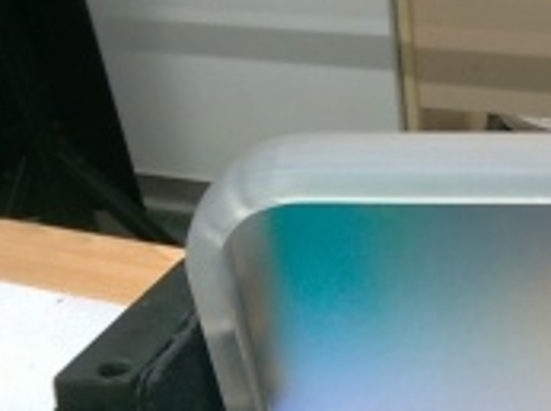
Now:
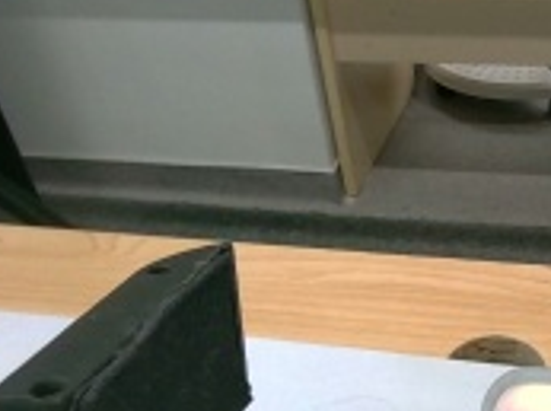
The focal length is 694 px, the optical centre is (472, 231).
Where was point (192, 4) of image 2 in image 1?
[297, 49]
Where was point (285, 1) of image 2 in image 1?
[379, 51]
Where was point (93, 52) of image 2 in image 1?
[206, 85]
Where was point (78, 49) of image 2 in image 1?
[192, 82]
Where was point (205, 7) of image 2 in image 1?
[308, 53]
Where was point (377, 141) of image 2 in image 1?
hidden
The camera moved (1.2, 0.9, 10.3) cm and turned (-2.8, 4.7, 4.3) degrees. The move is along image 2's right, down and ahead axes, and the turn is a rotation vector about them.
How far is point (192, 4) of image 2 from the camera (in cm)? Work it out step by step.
Match in image 1: (297, 49)
Lens distortion: small
Without the rotation = (297, 49) rotated by (2.8, -4.7, -4.3) degrees = (217, 24)
Disparity in x = 217 - 192 = 25 px
Pixels from centre = 217 - 472 = -255 px
Depth = (focal length · move right - pixels from centre · move ahead) / disparity = (694 · 1.2 - (-255) · 10.3) / 25 = (832.8 - (-2626.5)) / 25 = 3459.3 / 25 = 138.4 cm
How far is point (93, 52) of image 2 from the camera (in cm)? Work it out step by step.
Match in image 1: (206, 85)
Lens distortion: small
Without the rotation = (206, 85) rotated by (2.8, -4.7, -4.3) degrees = (123, 67)
Disparity in x = 123 - 93 = 30 px
Pixels from centre = 123 - 472 = -349 px
Depth = (focal length · move right - pixels from centre · move ahead) / disparity = (694 · 1.2 - (-349) · 10.3) / 30 = (832.8 - (-3594.7)) / 30 = 4427.5 / 30 = 147.6 cm
